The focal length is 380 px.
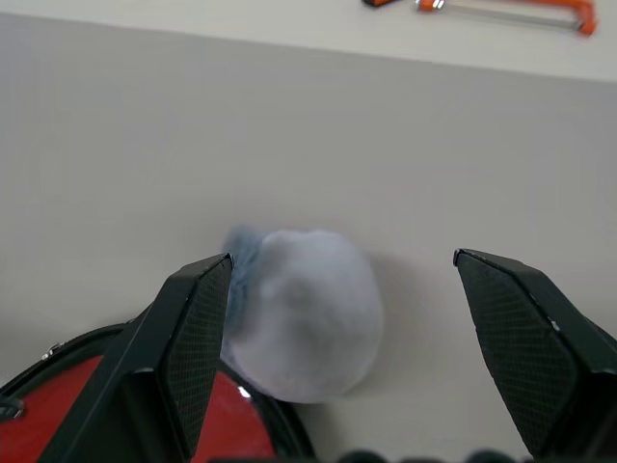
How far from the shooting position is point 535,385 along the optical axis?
70 millimetres

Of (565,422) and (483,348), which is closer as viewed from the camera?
(565,422)

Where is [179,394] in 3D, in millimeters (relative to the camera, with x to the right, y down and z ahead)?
(-21, 28, 66)

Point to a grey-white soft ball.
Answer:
[304,327]

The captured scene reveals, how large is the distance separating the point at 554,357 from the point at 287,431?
0.394 feet

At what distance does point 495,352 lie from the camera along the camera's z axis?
0.09 meters

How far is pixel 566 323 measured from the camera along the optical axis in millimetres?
66

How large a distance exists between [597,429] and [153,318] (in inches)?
3.03

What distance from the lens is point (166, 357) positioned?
0.06 metres

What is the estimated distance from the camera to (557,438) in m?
0.07

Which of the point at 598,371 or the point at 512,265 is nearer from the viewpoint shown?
the point at 598,371

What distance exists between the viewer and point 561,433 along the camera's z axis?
65 millimetres

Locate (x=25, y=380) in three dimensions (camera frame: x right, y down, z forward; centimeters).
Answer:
(-14.5, 7.8, 19.6)

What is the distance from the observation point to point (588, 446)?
63 millimetres

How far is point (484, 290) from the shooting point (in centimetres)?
9.1

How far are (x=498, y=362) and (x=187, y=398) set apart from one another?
66 millimetres
